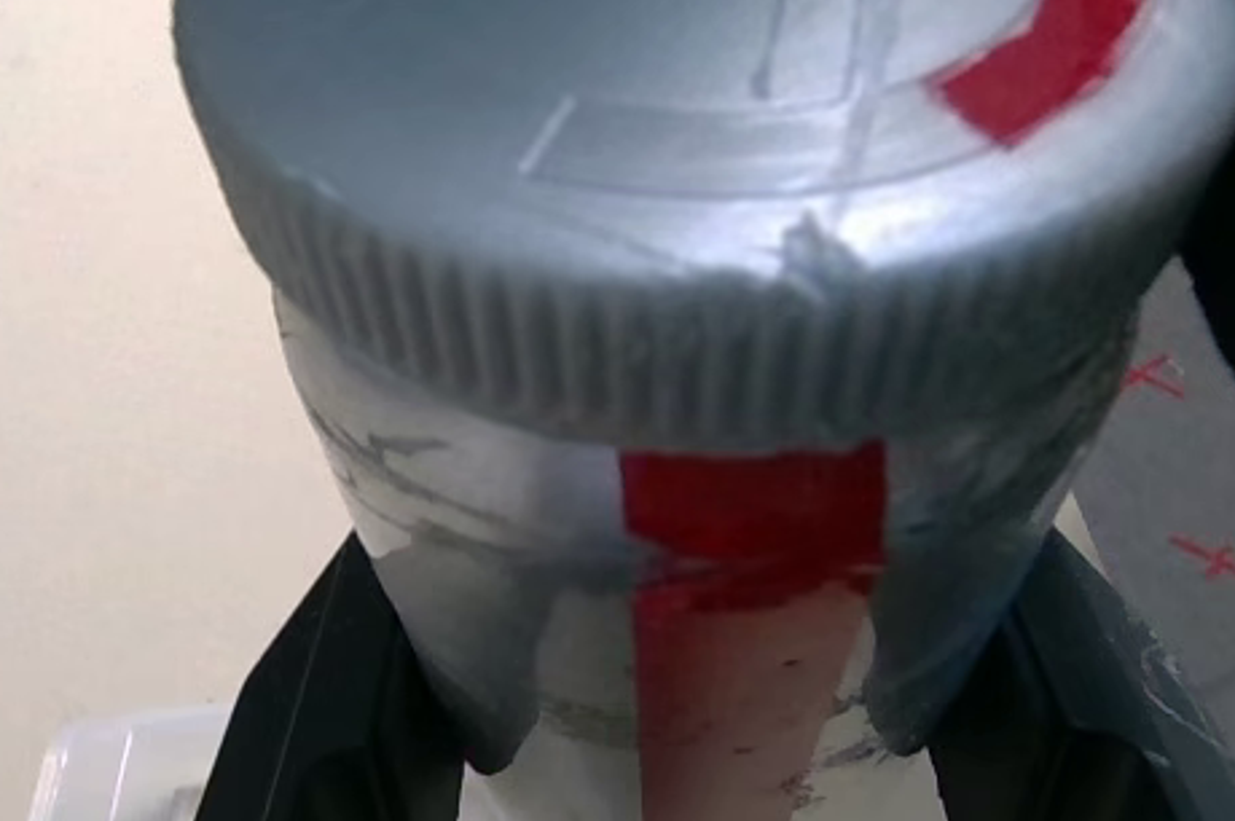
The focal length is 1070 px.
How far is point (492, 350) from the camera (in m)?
0.05
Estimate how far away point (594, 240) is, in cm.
4.5
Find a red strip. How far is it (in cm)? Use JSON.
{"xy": [750, 618], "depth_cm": 6.4}
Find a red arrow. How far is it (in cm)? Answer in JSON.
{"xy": [1008, 89], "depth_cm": 4.7}
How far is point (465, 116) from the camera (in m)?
0.05
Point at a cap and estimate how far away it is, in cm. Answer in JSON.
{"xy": [702, 124], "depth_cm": 4.7}
